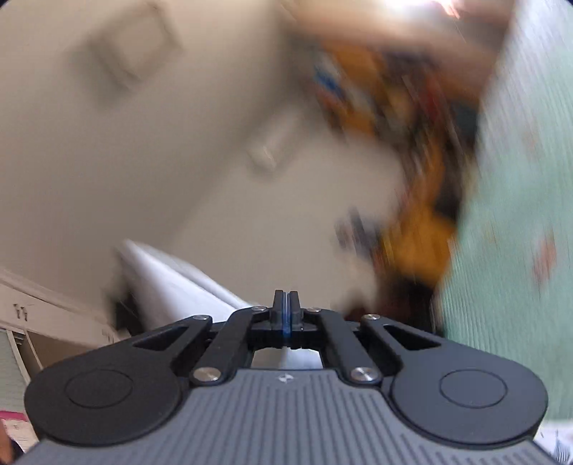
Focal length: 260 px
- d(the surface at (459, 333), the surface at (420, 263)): 108cm
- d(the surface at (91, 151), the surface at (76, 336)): 163cm
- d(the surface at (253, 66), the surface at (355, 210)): 175cm
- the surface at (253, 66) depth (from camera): 229cm
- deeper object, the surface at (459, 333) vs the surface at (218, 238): the surface at (218, 238)
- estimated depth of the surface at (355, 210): 238cm
